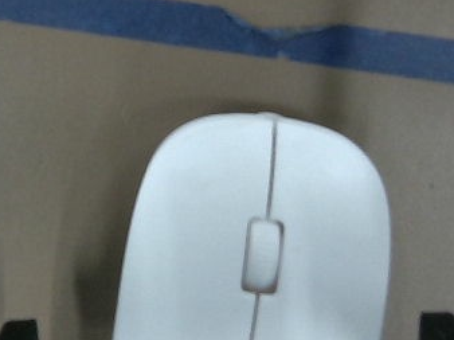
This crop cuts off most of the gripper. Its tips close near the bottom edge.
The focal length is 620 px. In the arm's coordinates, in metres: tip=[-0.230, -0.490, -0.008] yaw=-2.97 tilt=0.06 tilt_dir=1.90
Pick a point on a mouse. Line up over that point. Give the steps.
Mouse: pixel (258, 258)
Spot straight below the gripper: (224, 329)
Gap right in the image ≈ 0.004 m
Gap up in the image ≈ 0.031 m
Image right, in the arm's axes = (cos(yaw), sin(yaw)) = (cos(-2.97), sin(-2.97)) = (-0.985, -0.171)
Image up, in the arm's axes = (-sin(yaw), cos(yaw)) = (0.171, -0.985)
Move = gap right · image right + gap up · image up = 0.004 · (-0.985, -0.171) + 0.031 · (0.171, -0.985) = (0.001, -0.031) m
Target = tip + move = (-0.230, -0.490) + (0.001, -0.031) = (-0.229, -0.521) m
Distance to move = √(0.001² + (-0.031)²) = 0.031 m
Lined up before moving (within 0.02 m)? 0.031 ≥ 0.02, so no
